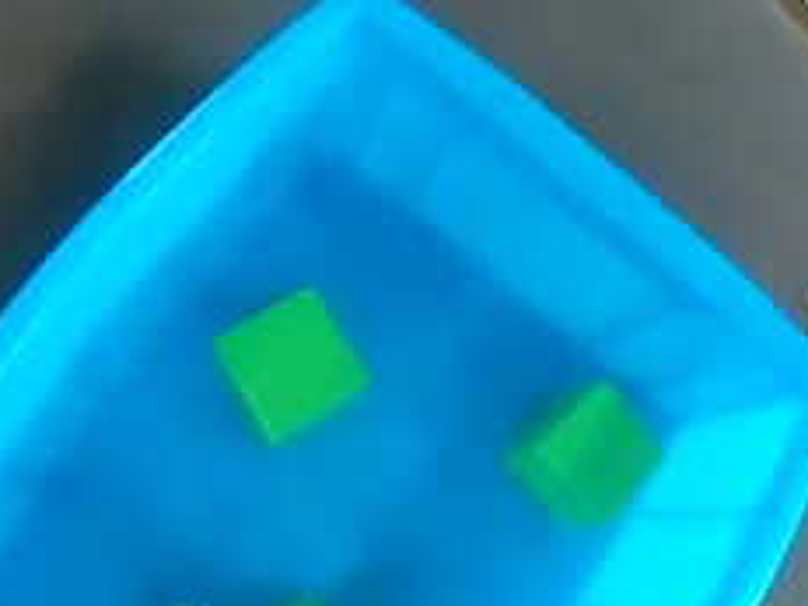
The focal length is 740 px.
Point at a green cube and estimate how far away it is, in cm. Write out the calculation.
Pixel: (288, 359)
Endpoints: (263, 314), (322, 417)
Apparent size = sqrt((322 - 263)^2 + (417 - 314)^2) = 119 px
True size: about 2.9 cm
Distance = focal length * true size / apparent size = 740 * 2.9 / 119 = 18.0 cm
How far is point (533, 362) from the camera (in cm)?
22.4
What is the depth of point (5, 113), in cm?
19.3
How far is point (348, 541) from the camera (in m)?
0.20
